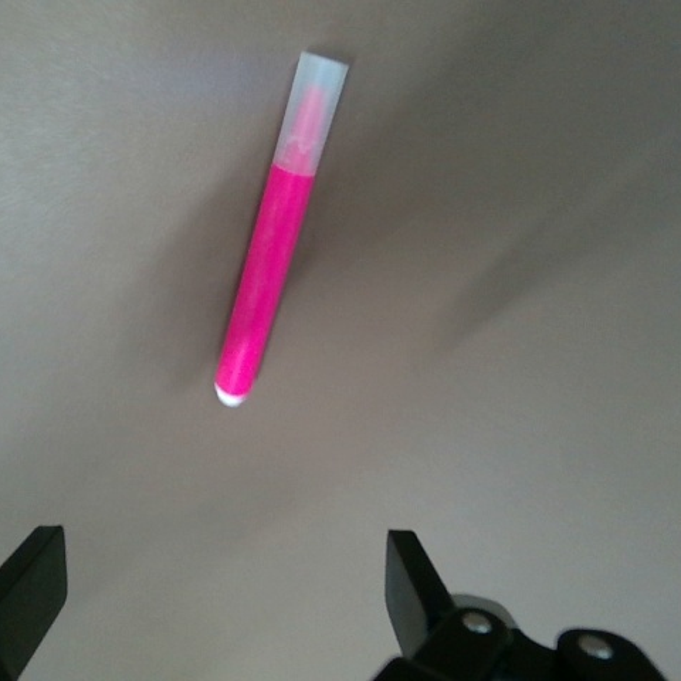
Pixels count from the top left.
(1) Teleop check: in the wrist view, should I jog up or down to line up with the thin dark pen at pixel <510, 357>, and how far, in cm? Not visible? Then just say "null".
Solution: null
